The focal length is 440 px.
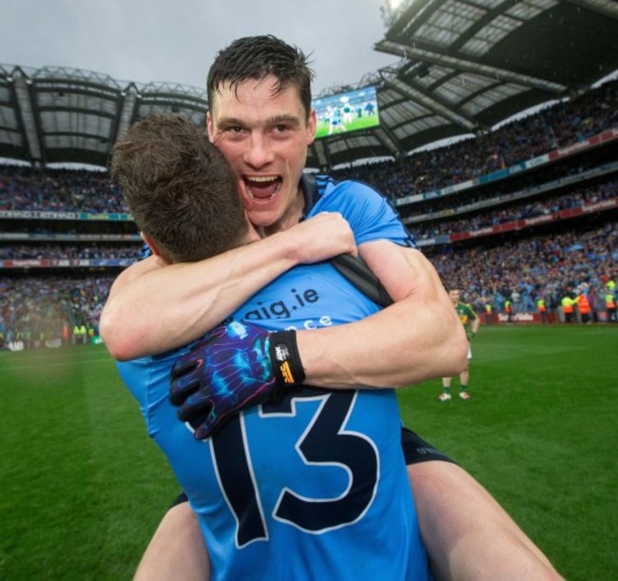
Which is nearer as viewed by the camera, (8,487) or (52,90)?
(8,487)

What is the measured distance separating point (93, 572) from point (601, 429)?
233 inches

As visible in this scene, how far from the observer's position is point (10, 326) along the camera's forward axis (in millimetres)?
28875

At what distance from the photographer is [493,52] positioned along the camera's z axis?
84.9 ft

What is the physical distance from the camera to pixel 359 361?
1218mm

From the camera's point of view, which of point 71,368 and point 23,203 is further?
point 23,203

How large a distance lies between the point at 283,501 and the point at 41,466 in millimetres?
5592

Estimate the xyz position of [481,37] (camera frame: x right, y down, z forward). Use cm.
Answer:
(947, -1389, 2441)

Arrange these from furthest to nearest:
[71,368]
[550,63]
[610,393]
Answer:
[550,63]
[71,368]
[610,393]

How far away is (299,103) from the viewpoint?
183 centimetres

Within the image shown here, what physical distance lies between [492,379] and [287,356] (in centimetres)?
950

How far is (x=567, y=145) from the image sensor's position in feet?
107

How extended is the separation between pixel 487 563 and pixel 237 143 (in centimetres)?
166

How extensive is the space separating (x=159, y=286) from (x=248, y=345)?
341 mm

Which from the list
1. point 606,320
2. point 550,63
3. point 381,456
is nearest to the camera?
point 381,456

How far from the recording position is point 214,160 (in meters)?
1.27

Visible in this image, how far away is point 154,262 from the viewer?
1.51 m

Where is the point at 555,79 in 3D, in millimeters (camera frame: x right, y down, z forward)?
(17050, -14586, 30719)

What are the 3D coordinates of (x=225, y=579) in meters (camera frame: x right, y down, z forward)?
(-0.26, 0.89, 1.37)

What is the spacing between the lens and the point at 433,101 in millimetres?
34250

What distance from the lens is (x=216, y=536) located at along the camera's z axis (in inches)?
54.1

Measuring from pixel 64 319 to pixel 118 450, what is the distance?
2889 centimetres

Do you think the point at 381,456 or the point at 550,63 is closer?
the point at 381,456
